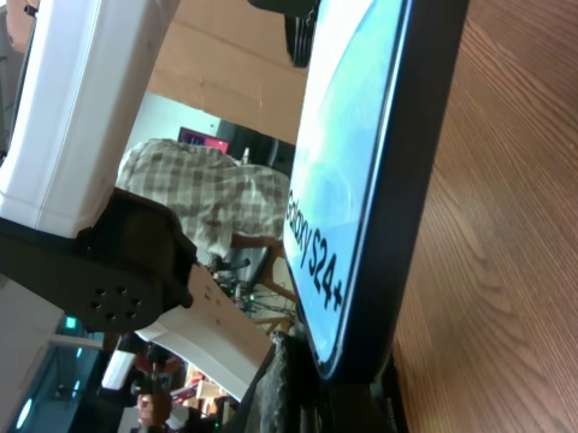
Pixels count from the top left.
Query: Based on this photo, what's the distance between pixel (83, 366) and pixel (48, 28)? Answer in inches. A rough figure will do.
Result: 190in.
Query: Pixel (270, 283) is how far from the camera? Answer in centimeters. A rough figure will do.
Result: 206cm.
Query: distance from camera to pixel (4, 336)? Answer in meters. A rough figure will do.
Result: 4.04m.
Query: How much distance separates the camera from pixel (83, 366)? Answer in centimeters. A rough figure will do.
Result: 426cm.
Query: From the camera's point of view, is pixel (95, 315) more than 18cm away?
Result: Yes.
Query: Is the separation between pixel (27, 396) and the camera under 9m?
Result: Yes.
